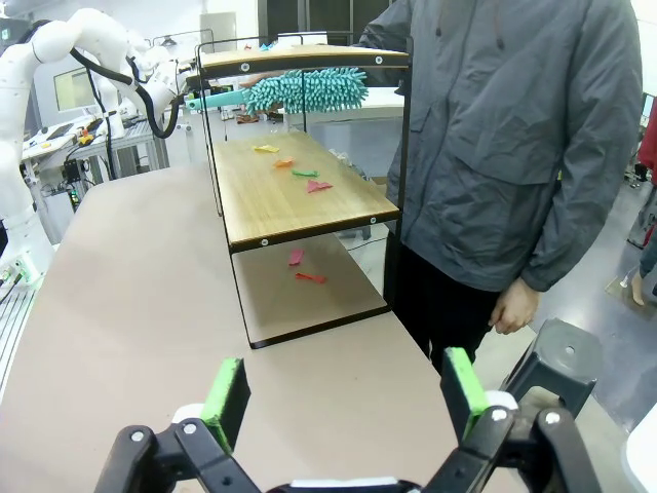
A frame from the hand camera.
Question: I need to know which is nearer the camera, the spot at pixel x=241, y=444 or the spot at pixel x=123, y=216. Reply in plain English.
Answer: The spot at pixel x=241, y=444, I think.

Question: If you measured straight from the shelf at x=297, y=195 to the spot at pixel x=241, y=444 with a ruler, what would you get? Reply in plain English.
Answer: It's about 0.306 meters.

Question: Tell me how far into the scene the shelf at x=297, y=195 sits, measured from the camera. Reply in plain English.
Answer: About 0.469 meters.

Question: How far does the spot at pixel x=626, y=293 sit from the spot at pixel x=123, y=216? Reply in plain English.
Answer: I'd say 2.431 meters.

